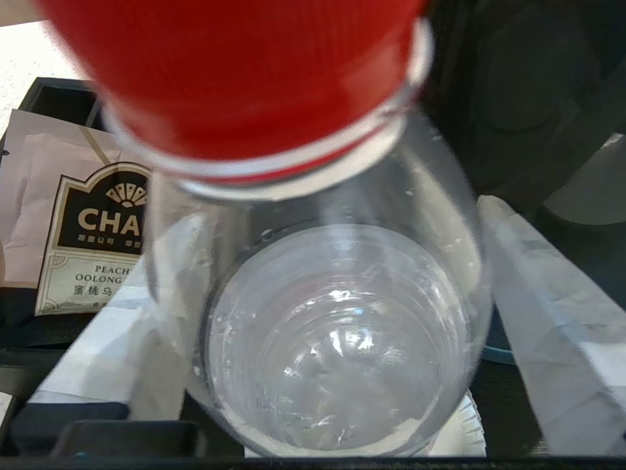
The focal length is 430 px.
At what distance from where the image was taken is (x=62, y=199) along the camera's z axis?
164 millimetres

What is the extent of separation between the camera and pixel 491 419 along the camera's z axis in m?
0.197

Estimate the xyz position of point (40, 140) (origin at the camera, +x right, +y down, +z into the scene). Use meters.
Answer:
(-0.101, -0.035, 0.153)

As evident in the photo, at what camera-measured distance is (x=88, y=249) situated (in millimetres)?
175

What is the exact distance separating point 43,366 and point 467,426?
0.602ft

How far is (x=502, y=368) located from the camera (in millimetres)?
207

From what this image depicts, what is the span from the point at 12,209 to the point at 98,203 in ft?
0.098

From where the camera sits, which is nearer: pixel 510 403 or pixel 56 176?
pixel 56 176

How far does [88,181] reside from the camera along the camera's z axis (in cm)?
16.8

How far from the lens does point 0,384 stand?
19.8 cm

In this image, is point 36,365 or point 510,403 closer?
point 36,365

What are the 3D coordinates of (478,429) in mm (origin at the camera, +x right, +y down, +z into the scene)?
(73, 86, 186)

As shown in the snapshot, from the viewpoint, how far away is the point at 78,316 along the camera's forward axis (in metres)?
0.179

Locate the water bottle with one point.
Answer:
(337, 327)

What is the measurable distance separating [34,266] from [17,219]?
2.0cm

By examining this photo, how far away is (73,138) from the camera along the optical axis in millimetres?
161

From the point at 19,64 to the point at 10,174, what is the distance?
1.420 ft
